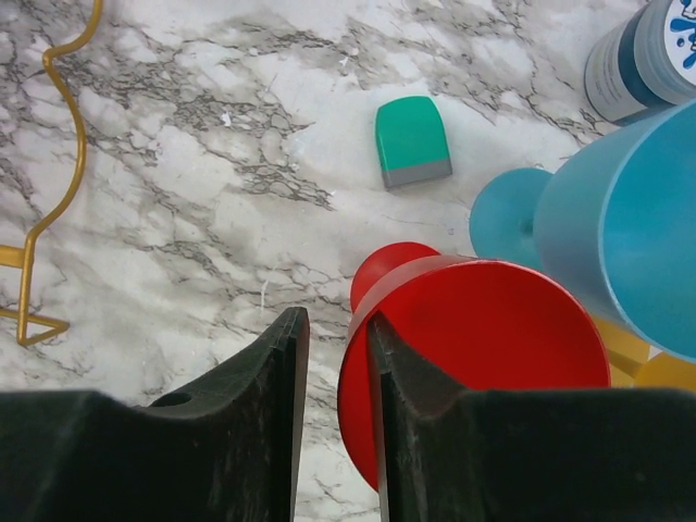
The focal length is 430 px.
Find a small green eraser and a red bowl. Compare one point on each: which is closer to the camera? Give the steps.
Small green eraser: pixel (409, 129), depth: about 26.1 cm
Red bowl: pixel (492, 321), depth: about 16.0 cm
Compare the depths: 16.0 < 26.1
Closer to the camera: red bowl
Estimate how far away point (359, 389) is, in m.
0.144
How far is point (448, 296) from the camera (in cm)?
16.1
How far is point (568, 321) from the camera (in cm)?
13.9
